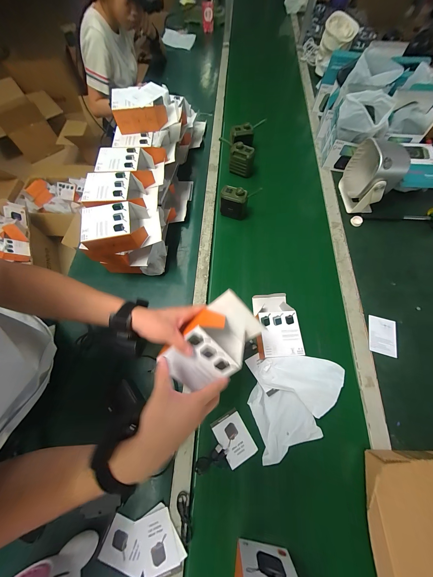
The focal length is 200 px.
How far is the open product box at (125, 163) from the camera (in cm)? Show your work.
Edges: (98, 153), (164, 175)
Actual size ≈ 20.2 cm
Apparent size = √((164 - 98)² + (175 - 153)²) = 70 px
Distance from the camera = focal length · actual size / apparent size = 200 · 20.2 / 70 = 57.7 cm
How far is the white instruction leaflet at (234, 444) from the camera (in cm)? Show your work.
Edges: (220, 418), (245, 461)
Actual size ≈ 11.7 cm
Apparent size = √((245 - 220)² + (461 - 418)²) = 50 px
Distance from the camera = focal length · actual size / apparent size = 200 · 11.7 / 50 = 46.8 cm
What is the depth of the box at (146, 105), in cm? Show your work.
Edges: (111, 103), (171, 103)
Actual size ≈ 17.3 cm
Apparent size = 171 - 111 = 60 px
Distance from the camera = focal length · actual size / apparent size = 200 · 17.3 / 60 = 57.7 cm
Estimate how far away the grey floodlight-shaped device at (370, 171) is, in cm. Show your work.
Edges: (345, 209), (405, 148)
Actual size ≈ 27.6 cm
Apparent size = √((405 - 345)² + (209 - 148)²) = 86 px
Distance from the camera = focal length · actual size / apparent size = 200 · 27.6 / 86 = 64.2 cm
